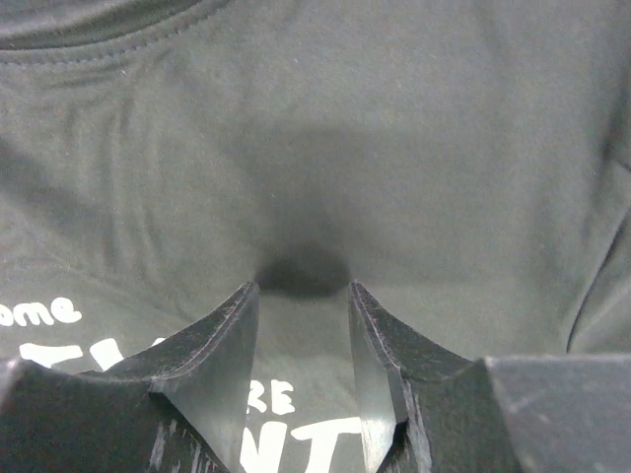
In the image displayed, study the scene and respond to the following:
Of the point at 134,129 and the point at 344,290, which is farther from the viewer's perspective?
the point at 344,290

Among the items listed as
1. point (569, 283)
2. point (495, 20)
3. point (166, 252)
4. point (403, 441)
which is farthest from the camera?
point (569, 283)

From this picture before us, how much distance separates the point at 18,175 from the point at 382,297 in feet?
0.459

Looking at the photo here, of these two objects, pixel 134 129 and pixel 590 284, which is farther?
pixel 590 284

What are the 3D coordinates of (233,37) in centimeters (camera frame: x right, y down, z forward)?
(-2.6, -6.2, 11.9)

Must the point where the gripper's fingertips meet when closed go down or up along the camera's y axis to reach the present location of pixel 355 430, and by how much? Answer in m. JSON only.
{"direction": "down", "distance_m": 0.079}

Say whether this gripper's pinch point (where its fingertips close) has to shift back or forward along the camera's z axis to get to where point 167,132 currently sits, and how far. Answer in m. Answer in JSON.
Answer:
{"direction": "back", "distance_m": 0.020}

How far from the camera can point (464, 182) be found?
14.4 centimetres

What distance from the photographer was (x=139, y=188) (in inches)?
5.31

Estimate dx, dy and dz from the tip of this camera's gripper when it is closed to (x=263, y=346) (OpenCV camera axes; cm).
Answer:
(-1.8, 2.8, 2.0)

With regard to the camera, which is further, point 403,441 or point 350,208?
point 350,208

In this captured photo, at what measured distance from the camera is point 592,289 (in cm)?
16.9

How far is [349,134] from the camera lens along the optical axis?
13.4cm

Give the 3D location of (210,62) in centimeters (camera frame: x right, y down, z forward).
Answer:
(-3.4, -5.6, 12.1)

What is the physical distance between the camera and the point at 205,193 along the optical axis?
0.454ft

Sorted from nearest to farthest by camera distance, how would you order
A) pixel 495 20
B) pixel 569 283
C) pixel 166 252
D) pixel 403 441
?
1. pixel 403 441
2. pixel 495 20
3. pixel 166 252
4. pixel 569 283

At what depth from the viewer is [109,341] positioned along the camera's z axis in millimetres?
163

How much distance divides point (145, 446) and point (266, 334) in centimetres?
11.1

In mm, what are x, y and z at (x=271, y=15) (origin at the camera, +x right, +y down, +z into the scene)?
(-14, -68, 117)

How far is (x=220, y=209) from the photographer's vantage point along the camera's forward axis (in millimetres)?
142

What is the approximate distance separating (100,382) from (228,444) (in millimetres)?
65

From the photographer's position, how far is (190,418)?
0.223 feet

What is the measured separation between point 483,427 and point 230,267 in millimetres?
128

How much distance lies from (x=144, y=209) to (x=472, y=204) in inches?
4.80

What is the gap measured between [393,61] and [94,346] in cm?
16.4

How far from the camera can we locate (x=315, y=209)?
0.145 meters

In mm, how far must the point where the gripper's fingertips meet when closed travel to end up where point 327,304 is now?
19
